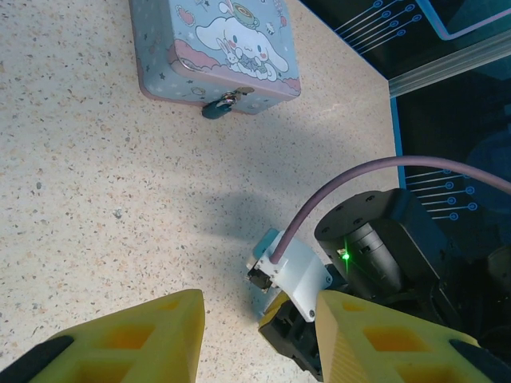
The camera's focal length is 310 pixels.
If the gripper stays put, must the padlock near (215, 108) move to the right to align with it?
yes
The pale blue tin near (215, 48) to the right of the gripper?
no
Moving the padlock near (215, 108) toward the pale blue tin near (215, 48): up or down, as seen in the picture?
up
